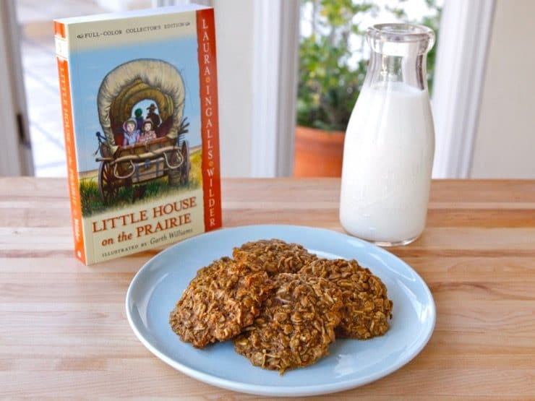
How far would I have to move to get from the glass milk bottle located at (390,141) to the book spine located at (69,138) in a straight line? (in meters)
0.261m
Which has more distance from the camera: the light blue plate or the glass milk bottle?
The glass milk bottle
The terracotta flower pot and the oatmeal cookie located at (293,324): which one is nearer to the camera?
The oatmeal cookie
Can you tell if the book spine located at (69,138) is more than 0.5m away from the camera? Return a boolean.
True
